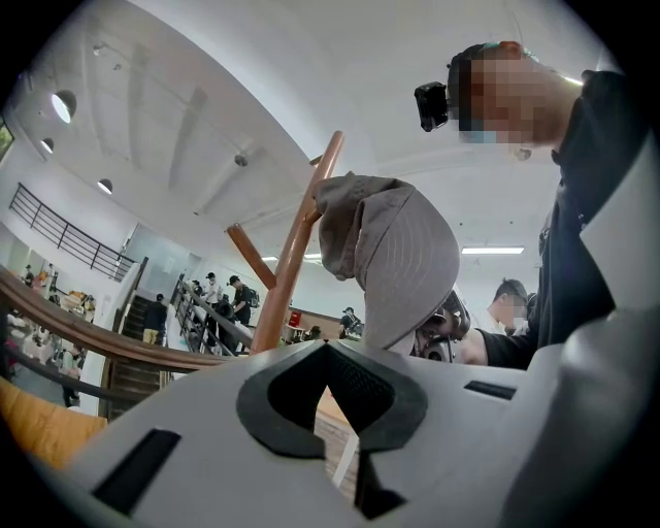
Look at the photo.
Tell me the distance from the viewpoint to pixel (365,151). A rough figure will do. Write numbers in words. Answer: One hundred sixty-six centimetres.
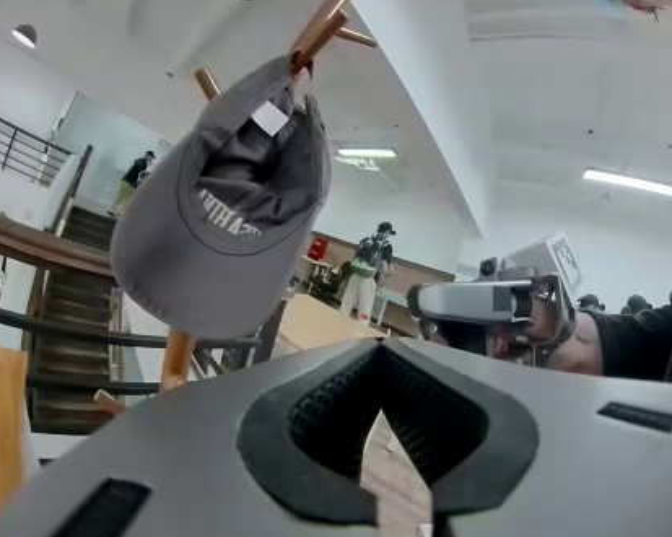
Tell me the distance from the viewpoint to pixel (516,74). A rough figure will do. Write numbers in words. Answer: One hundred forty-four centimetres.
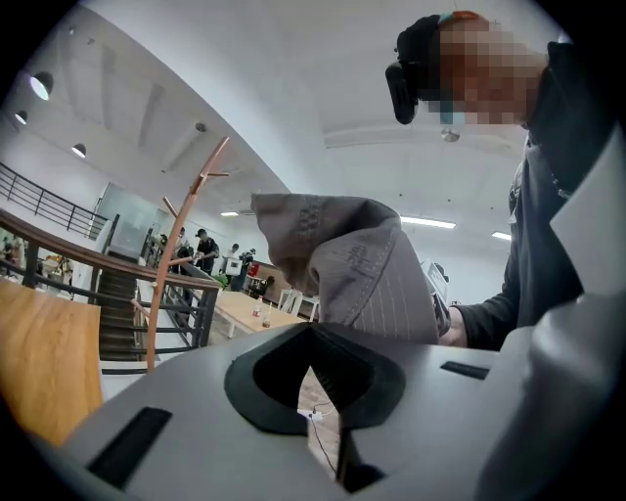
Tell me the distance from the viewpoint to pixel (377,177). A rough figure will do. Write numbers in words. Answer: Two hundred forty-nine centimetres.
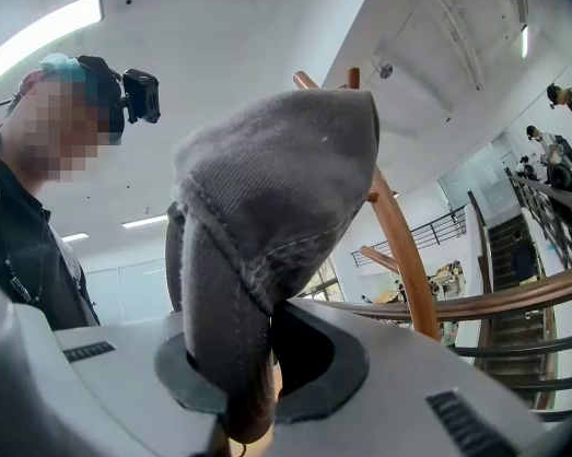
Tell me the distance from the viewpoint to pixel (351,164). A rough figure will do. Write numbers in words. Answer: Eight centimetres.
